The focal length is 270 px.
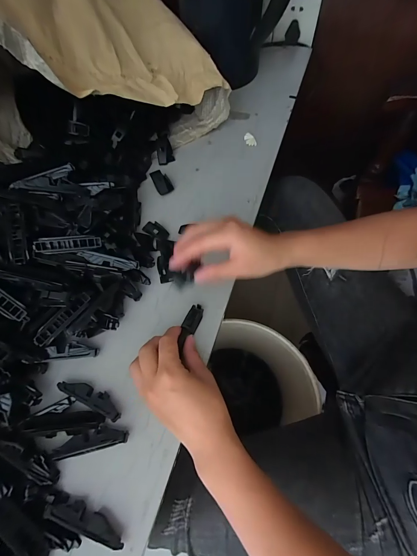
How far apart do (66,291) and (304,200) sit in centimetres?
38.1

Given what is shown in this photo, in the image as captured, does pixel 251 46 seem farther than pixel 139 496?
Yes

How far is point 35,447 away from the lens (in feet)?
0.917

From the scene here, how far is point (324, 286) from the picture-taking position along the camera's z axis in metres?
0.451

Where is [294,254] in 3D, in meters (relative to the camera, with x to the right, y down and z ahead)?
(0.100, -0.027, 0.319)

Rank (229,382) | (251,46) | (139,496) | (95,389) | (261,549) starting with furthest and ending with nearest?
(229,382) → (251,46) → (95,389) → (139,496) → (261,549)

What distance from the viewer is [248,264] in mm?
309

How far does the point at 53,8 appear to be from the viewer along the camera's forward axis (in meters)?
0.343

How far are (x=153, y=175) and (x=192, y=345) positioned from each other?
0.895 feet

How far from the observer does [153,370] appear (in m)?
0.273

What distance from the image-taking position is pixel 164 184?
42.9 centimetres

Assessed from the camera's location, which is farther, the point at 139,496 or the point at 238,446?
the point at 139,496

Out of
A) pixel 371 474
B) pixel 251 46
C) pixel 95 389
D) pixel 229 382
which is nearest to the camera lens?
pixel 95 389

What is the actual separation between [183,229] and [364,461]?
403 mm

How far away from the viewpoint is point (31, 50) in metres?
0.294

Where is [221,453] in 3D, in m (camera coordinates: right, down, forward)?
(0.012, 0.160, 0.250)

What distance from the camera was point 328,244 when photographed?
0.320m

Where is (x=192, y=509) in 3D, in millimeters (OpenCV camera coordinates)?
(-21, 301, 357)

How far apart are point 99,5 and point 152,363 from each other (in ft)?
1.651

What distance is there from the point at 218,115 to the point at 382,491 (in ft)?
1.991

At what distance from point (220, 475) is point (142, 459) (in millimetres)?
97

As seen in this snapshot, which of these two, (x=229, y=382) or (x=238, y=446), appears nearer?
(x=238, y=446)

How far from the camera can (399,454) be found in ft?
1.051
